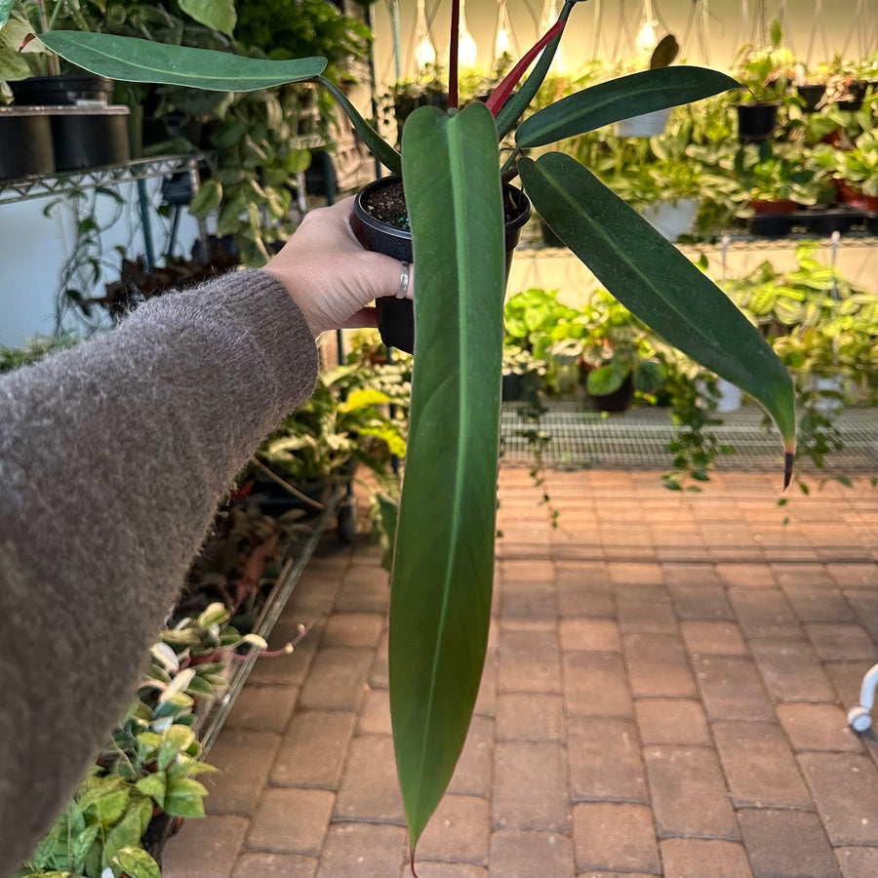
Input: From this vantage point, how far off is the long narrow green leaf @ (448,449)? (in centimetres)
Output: Maybe 59.8 centimetres.
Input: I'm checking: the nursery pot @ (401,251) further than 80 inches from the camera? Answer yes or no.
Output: no
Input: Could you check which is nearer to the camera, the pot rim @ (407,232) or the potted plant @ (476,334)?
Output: Closer: the potted plant
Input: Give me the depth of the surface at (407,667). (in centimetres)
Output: About 59.2 centimetres.
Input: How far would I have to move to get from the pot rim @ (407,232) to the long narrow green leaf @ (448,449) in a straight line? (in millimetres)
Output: That's roughly 222 millimetres.
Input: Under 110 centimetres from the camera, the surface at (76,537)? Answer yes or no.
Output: yes
